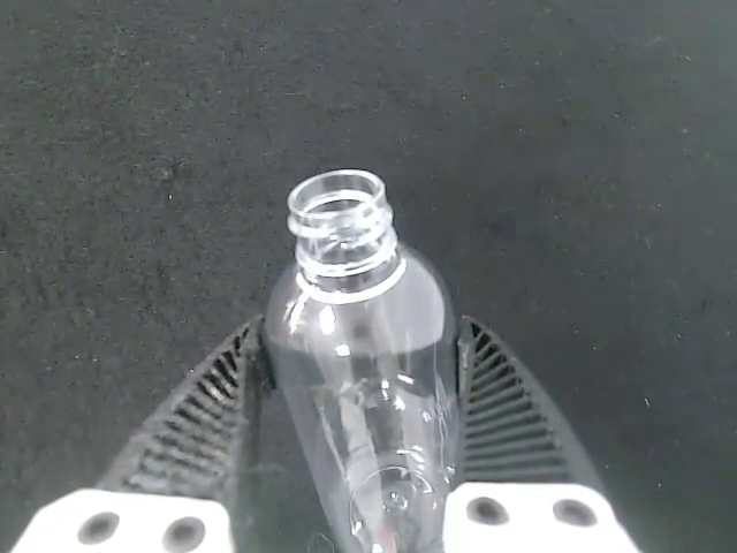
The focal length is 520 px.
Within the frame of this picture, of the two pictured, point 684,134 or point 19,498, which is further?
point 684,134

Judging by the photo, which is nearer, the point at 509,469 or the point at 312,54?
the point at 509,469

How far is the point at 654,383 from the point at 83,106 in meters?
0.284

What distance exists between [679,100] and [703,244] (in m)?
0.070

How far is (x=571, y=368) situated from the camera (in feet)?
0.728

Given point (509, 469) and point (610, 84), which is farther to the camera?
point (610, 84)

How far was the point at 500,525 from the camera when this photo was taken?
0.075 m

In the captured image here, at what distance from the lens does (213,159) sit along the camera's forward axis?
24.1 centimetres

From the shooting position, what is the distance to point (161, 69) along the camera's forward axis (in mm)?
251

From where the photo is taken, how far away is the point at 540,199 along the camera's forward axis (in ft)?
0.777

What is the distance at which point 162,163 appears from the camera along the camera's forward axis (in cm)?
24.1

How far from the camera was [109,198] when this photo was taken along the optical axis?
237mm

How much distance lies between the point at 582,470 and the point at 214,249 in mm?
183

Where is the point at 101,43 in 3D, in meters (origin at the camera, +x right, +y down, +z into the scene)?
(-0.126, -0.110, 0.254)

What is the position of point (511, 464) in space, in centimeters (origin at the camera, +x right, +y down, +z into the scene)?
(2.5, 3.2, 8.8)

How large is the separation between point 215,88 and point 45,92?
81 millimetres

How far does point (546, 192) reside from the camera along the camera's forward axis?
0.779 ft
